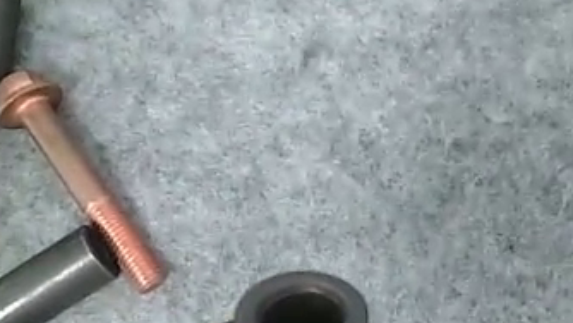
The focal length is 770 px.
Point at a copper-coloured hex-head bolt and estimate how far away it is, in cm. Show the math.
Pixel: (28, 100)
Endpoints: (6, 77), (165, 270)
Size in pixels = √((165 - 6)² + (270 - 77)²) = 250 px
Physical size ≈ 7.3 cm
Depth = focal length · physical size / size in pixels = 770 · 7.3 / 250 = 22.5 cm
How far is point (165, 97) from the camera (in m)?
0.238
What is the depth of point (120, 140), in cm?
23.7
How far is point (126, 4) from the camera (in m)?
0.245
